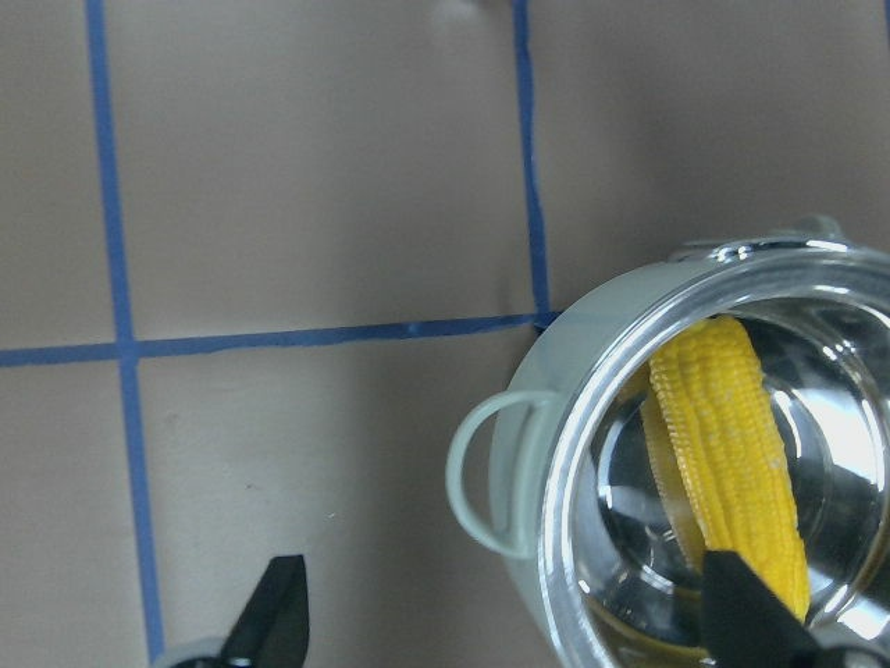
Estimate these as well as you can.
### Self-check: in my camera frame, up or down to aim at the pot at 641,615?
Nudge it down.

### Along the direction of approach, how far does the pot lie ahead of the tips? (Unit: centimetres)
About 18.1 cm along the axis.

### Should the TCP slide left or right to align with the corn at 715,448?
Right, no doubt.

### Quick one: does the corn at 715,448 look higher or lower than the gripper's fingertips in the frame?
The corn at 715,448 is higher in the frame.

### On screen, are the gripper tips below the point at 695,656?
Nope.

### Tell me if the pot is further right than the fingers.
Yep

